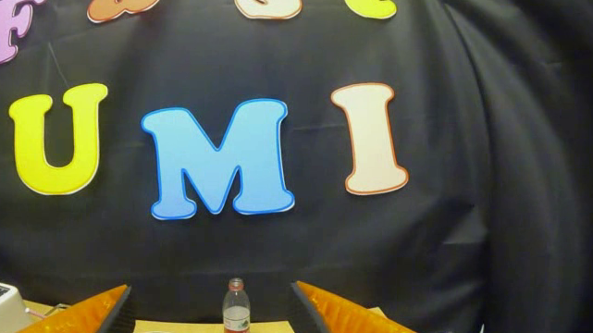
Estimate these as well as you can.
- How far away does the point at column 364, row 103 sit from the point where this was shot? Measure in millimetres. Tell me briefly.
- It's 748 millimetres away.
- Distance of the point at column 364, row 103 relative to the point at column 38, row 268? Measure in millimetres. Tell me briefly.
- Approximately 1060 millimetres.
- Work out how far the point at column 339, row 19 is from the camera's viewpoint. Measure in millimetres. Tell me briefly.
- Roughly 745 millimetres.
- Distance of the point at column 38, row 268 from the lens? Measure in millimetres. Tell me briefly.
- 561 millimetres from the camera.
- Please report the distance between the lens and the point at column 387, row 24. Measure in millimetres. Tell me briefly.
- Close to 771 millimetres.
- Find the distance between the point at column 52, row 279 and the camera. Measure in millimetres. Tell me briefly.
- 575 millimetres, roughly.
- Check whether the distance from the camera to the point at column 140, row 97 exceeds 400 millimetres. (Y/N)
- Y
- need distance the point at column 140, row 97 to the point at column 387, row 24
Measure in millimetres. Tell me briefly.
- Roughly 743 millimetres.
